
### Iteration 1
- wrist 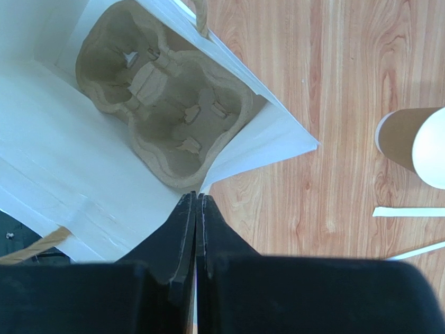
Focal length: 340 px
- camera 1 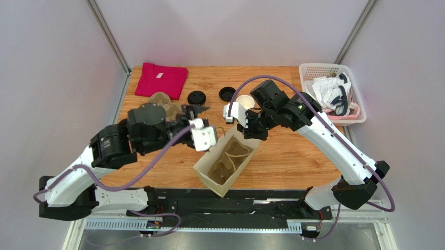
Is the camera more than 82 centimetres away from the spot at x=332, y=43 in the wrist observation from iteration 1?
No
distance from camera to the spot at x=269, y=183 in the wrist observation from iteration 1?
44.3 centimetres

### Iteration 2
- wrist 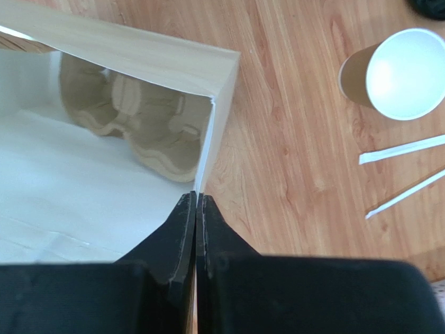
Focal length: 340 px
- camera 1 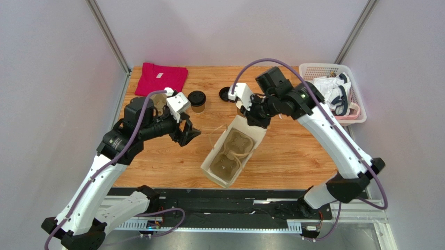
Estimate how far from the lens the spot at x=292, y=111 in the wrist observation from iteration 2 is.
43.8 centimetres
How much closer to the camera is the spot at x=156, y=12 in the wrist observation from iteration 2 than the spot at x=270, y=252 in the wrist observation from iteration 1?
7.6 centimetres

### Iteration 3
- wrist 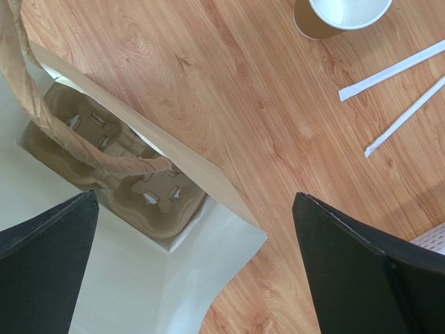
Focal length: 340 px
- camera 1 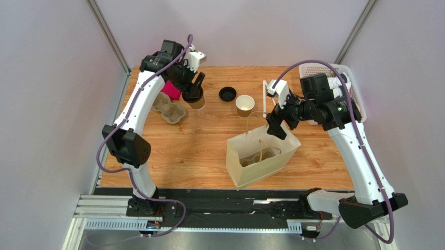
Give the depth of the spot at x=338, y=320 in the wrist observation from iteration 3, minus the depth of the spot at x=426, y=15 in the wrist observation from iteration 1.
-31.4 centimetres
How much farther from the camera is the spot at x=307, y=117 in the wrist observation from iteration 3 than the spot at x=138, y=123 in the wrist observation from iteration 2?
7.0 centimetres
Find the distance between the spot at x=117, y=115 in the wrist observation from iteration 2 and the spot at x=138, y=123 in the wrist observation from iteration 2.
2.9 centimetres
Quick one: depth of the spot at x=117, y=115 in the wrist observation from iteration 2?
37.9 centimetres
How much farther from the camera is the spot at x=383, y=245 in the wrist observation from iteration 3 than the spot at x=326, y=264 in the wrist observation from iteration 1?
5.6 centimetres
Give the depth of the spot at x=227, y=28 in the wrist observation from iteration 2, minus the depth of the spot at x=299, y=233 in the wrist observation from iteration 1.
-6.1 centimetres
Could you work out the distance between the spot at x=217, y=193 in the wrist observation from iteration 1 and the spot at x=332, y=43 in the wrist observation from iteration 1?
22.7 centimetres
